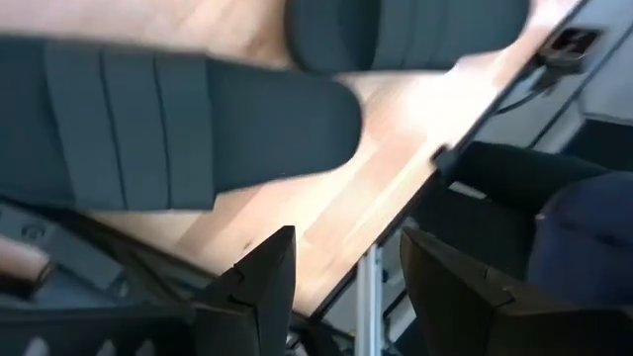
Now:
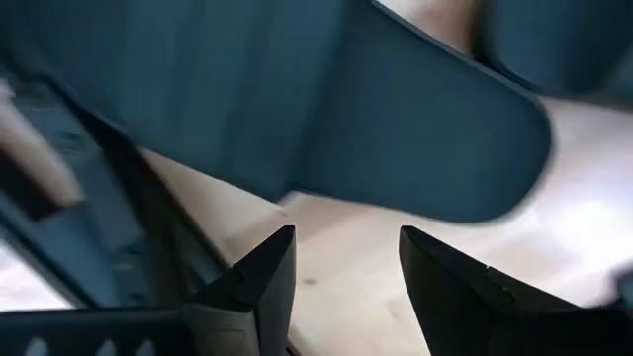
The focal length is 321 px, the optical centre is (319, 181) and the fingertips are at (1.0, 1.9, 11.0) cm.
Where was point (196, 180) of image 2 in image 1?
[134, 214]
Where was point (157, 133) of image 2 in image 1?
[109, 199]
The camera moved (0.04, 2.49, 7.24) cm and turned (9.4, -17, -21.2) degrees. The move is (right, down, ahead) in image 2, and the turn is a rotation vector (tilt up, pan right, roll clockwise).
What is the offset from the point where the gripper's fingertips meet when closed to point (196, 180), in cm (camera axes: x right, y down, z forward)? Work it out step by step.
Match in image 1: (134, 214)
Lens distortion: small
Corrected for the turn = (134, 214) rotated by (-9.4, 17, 21.2) degrees = (233, 214)
Shift in x = 233 - 196 = 37 px
Pixels from centre = 233 - 319 = -86 px
Depth = (focal length × move right - pixels from centre × move ahead) / shift = (321 × 0.04 - (-86) × 7.24) / 37 = (12.84 - (-622.64)) / 37 = 635.48 / 37 = 17.2 cm
Right of the camera = (x - centre x) × depth / focal length = (196 - 319) × 17.2 / 321 = -6.6 cm
Down from the camera = (y - centre y) × depth / focal length = (180 - 181) × 17.2 / 321 = -0.1 cm
From the fingertips = (right, down, depth) - fingertips = (-6.6, -0.1, 17.2) - (1.0, 1.9, 11.0) = (-7.6, -2.0, 6.2) cm
Between the fingers? no
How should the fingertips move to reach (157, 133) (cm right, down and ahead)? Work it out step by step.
Match in image 1: (109, 199)
Lens distortion: small
Corrected for the turn = (109, 199) rotated by (-9.4, 17, 21.2) degrees = (221, 194)
Shift in x = 221 - 157 = 64 px
Pixels from centre = 221 - 319 = -98 px
Depth = (focal length × move right - pixels from centre × move ahead) / shift = (321 × 0.04 - (-98) × 7.24) / 64 = (12.84 - (-709.52)) / 64 = 722.36 / 64 = 11.3 cm
Right of the camera = (x - centre x) × depth / focal length = (157 - 319) × 11.3 / 321 = -5.7 cm
Down from the camera = (y - centre y) × depth / focal length = (133 - 181) × 11.3 / 321 = -1.7 cm
From the fingertips = (right, down, depth) - fingertips = (-5.7, -1.7, 11.3) - (1.0, 1.9, 11.0) = (-6.7, -3.6, 0.3) cm
Between the fingers? no
